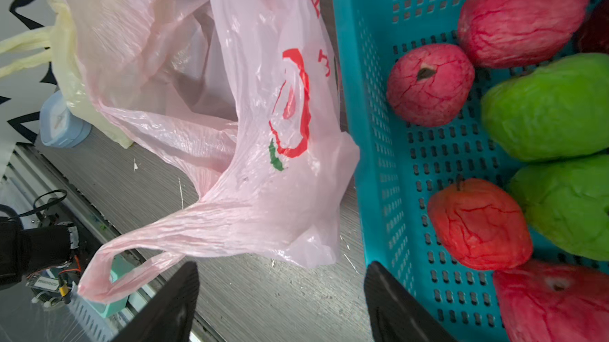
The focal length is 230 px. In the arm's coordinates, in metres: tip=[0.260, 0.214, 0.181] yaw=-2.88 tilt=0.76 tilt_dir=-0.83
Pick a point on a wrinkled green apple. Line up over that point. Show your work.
Wrinkled green apple: at (558, 207)
Where the gripper would land: (309, 256)
Error right in the picture ~ 0.135 m
Error up in the picture ~ 0.022 m
Picture right, in the arm's axes = (cos(yaw), sin(yaw)) = (cos(-2.88), sin(-2.88)) = (-0.966, -0.259)
Picture up, in the arm's axes = (-sin(yaw), cos(yaw)) = (0.259, -0.966)
Move = error right * picture right + error up * picture up = 0.135 * (-0.966, -0.259) + 0.022 * (0.259, -0.966) = (-0.125, -0.056) m
New position = tip + move = (0.260, 0.214) + (-0.125, -0.056) = (0.135, 0.158) m
Distance to move = sqrt((-0.125)**2 + (-0.056)**2) = 0.137 m
Lined up before the move (within 0.02 m)? 0.137 >= 0.02, so no
